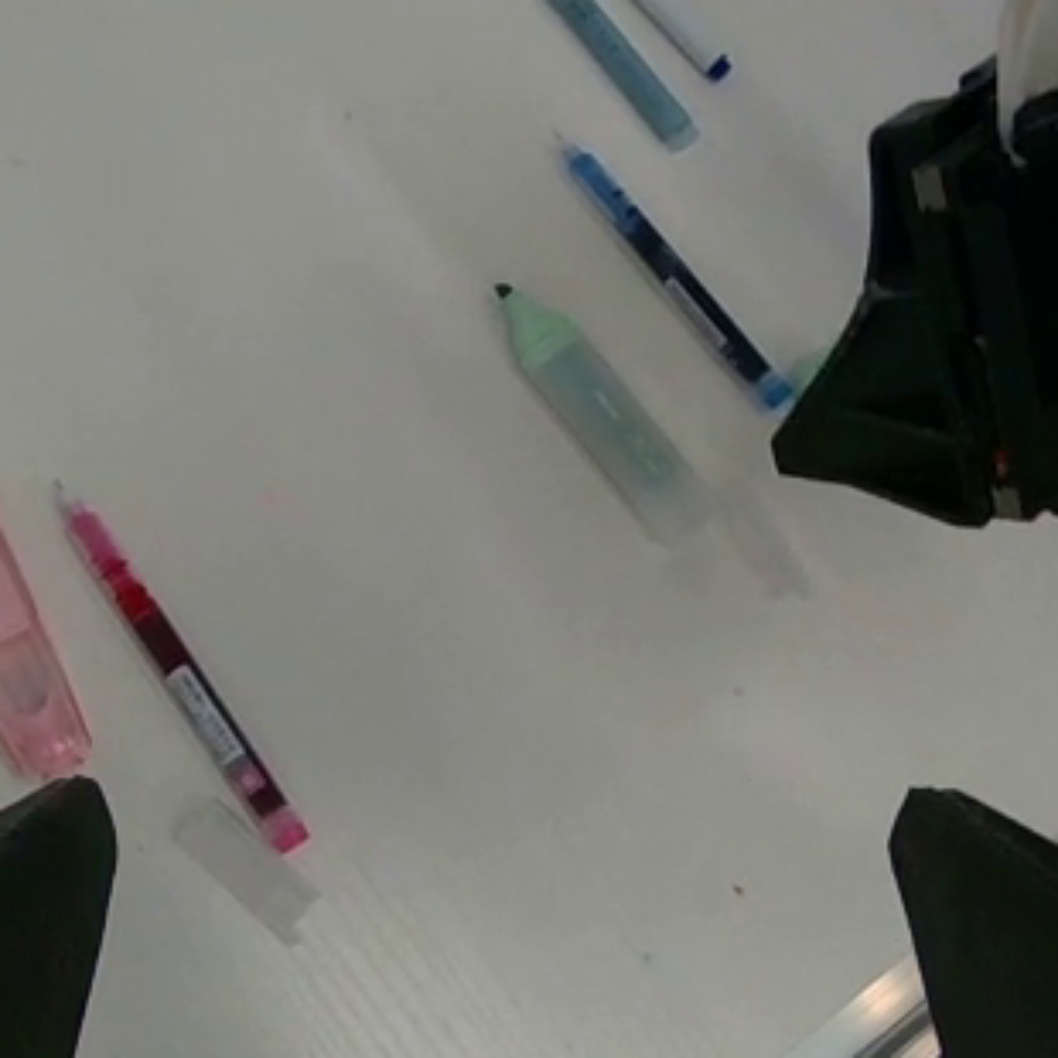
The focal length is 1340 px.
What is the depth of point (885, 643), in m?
0.442
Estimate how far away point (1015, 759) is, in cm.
44.5
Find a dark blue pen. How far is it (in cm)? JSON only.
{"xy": [592, 179], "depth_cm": 45.9}
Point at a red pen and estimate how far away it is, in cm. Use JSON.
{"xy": [192, 691], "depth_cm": 36.2}
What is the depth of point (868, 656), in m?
0.439
